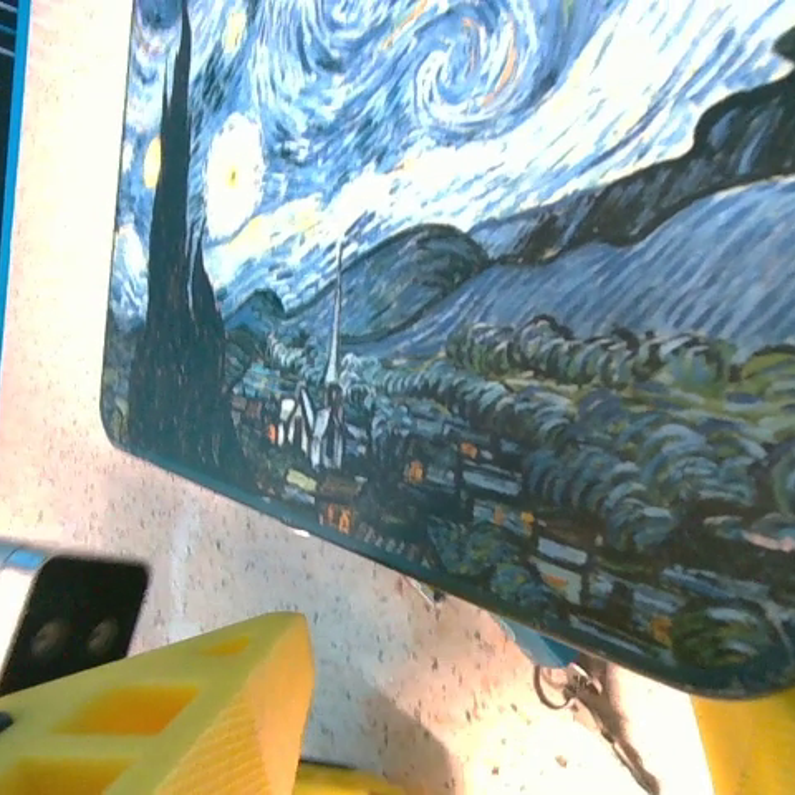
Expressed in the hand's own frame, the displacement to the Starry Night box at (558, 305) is 0.6 centimeters to the right, 5.0 centimeters up and 0.1 centimeters forward.
